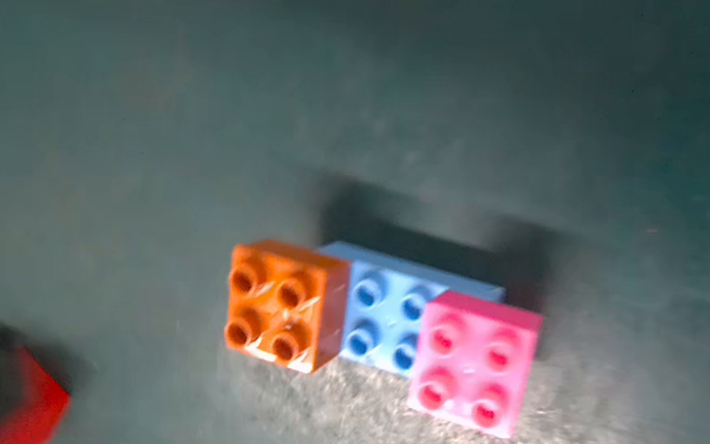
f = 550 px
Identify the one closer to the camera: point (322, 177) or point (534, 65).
Point (534, 65)
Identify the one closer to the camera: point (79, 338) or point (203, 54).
Point (203, 54)
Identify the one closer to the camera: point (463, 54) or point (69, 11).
Point (463, 54)
